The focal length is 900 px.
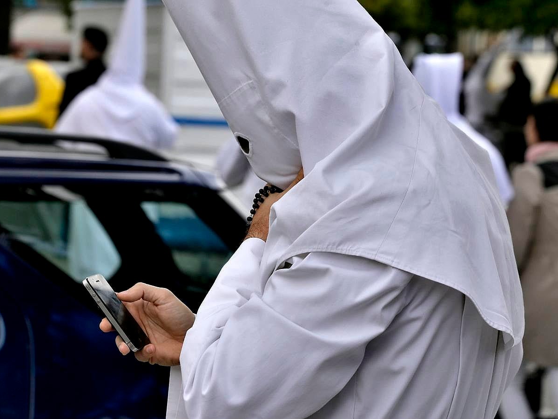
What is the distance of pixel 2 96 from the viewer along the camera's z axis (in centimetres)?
1125

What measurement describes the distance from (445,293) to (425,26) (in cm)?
2389

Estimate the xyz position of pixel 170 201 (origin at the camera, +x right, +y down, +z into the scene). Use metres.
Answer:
(-0.36, -0.03, 2.94)

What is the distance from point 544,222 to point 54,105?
806 cm

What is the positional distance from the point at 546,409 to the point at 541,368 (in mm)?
286

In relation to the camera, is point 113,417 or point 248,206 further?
point 248,206

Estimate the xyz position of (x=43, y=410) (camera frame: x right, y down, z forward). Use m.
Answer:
(-0.63, 0.54, 2.40)

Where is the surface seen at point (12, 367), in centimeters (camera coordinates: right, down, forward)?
(-71, 42, 240)

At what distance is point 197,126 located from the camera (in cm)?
1440

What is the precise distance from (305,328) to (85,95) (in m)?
5.14

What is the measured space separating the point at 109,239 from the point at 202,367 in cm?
158

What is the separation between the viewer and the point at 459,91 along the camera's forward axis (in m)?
5.62

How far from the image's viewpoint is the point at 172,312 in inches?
64.5

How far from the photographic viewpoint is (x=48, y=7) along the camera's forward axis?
122 feet

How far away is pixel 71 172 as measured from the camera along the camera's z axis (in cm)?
272

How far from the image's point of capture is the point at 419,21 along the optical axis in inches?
972

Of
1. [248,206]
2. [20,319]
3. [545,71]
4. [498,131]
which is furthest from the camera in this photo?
[545,71]

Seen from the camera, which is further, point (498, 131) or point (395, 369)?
point (498, 131)

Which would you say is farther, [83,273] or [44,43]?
[44,43]

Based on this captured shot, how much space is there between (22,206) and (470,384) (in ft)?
5.44

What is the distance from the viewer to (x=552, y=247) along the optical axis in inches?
170

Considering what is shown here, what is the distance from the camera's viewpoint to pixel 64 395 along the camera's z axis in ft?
7.97

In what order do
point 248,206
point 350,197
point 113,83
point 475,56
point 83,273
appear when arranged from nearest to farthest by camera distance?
point 350,197
point 83,273
point 248,206
point 113,83
point 475,56
